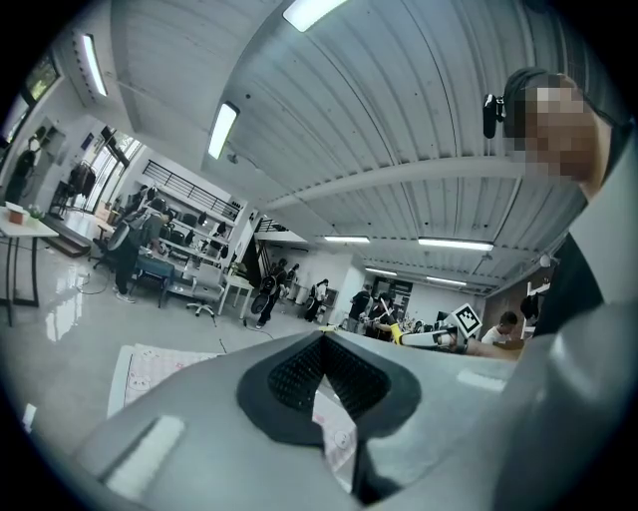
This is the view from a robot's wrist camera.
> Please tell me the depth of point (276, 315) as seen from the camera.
about 3.99m
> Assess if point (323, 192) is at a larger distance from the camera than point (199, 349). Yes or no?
yes
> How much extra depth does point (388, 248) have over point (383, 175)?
about 2.29m
